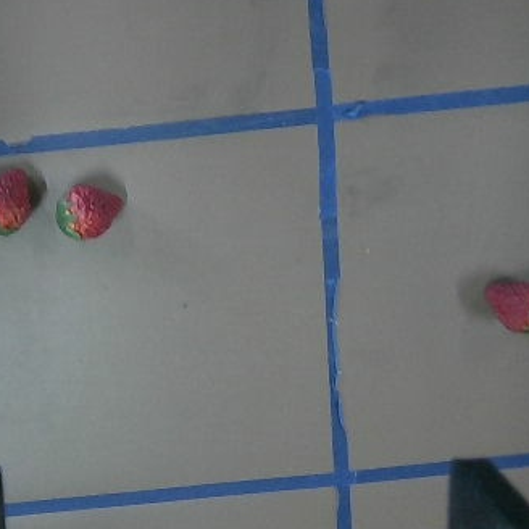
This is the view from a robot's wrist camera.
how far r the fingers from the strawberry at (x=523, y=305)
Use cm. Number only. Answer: 34.2
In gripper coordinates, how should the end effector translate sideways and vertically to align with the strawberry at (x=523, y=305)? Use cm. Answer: 19.5 right, 2.6 down
